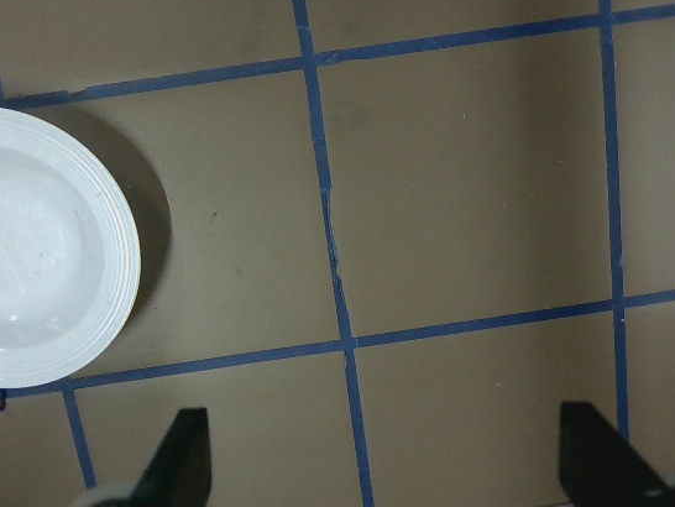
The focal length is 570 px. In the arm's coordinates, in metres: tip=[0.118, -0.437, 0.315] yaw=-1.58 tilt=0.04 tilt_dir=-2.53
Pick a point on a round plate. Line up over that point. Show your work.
Round plate: at (40, 246)
Where the gripper would land: (344, 231)
Offset right in the picture ≈ -0.247 m
Offset up in the picture ≈ -0.005 m
Picture right, in the arm's axes = (cos(yaw), sin(yaw)) = (cos(-1.58), sin(-1.58)) = (-0.009, -1.000)
Picture up, in the arm's axes = (-sin(yaw), cos(yaw)) = (1.000, -0.009)
Move = offset right × picture right + offset up × picture up = -0.247 × (-0.009, -1.000) + (-0.005) × (1.000, -0.009) = (-0.003, 0.247) m
Goal = tip + move = (0.118, -0.437) + (-0.003, 0.247) = (0.115, -0.190) m
Distance to move = √((-0.003)² + 0.247²) = 0.247 m
Lined up already (within 0.02 m)? 0.247 ≥ 0.02, so no
